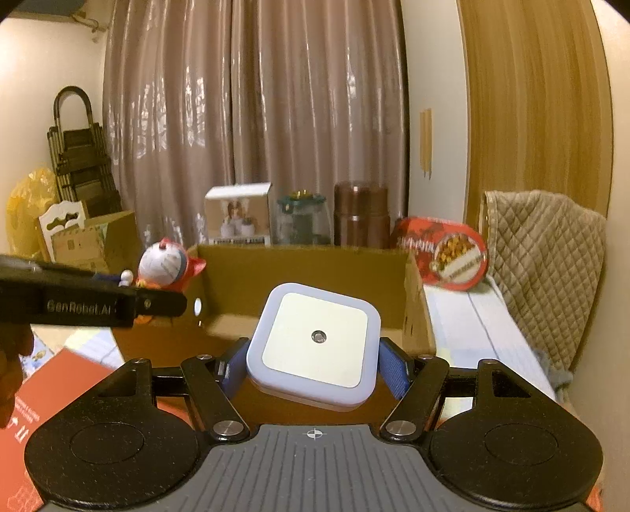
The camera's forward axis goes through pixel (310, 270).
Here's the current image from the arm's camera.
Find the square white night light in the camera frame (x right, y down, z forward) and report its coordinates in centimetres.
0.0, 3.3, 13.0
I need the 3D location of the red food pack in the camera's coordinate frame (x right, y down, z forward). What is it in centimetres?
25.3, -3.5, 53.2
